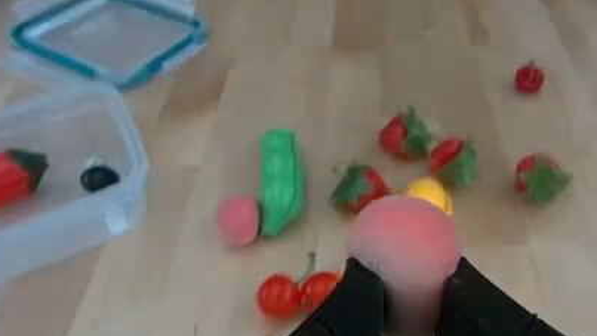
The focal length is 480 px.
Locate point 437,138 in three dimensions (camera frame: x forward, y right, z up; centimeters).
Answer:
(37.8, 11.3, 2.4)

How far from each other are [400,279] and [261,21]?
0.473m

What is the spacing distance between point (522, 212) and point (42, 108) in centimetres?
34.5

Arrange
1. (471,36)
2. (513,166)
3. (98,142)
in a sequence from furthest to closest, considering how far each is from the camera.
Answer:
(471,36) → (98,142) → (513,166)

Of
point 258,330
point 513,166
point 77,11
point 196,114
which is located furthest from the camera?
point 77,11

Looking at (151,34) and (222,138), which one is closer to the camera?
(222,138)

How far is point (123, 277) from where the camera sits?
0.313m

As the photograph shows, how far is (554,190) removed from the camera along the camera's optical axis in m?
0.305

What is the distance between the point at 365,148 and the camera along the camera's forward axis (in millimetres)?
377

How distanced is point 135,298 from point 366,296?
251 mm

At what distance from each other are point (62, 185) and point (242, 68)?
183mm

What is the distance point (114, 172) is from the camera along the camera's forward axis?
352 millimetres

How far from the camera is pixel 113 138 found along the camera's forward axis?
15.59 inches

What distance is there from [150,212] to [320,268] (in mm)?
130

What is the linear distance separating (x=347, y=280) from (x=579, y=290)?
0.823 feet

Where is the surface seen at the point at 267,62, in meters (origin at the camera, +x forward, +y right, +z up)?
(0.470, -0.027, 0.099)

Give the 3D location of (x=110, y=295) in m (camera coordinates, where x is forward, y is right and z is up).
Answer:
(0.304, -0.113, -0.078)

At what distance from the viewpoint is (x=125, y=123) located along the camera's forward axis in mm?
338

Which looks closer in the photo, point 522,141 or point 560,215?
point 560,215

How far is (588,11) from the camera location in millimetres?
504

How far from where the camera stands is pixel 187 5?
1.725ft

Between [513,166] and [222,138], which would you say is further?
[222,138]

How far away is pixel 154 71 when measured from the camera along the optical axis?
464 mm
